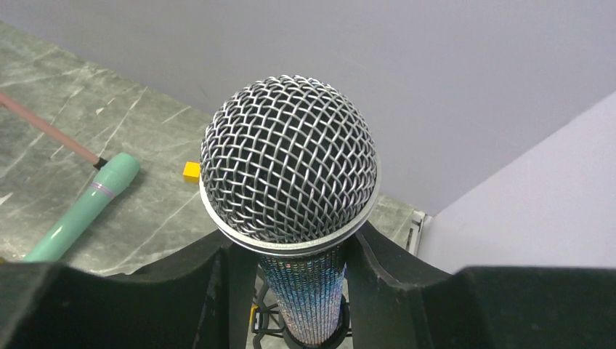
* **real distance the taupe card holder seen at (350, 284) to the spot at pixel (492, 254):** not in the image
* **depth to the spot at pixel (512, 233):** 38.1 cm
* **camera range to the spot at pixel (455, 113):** 41.9 cm
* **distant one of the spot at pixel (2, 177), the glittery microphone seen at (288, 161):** the spot at pixel (2, 177)
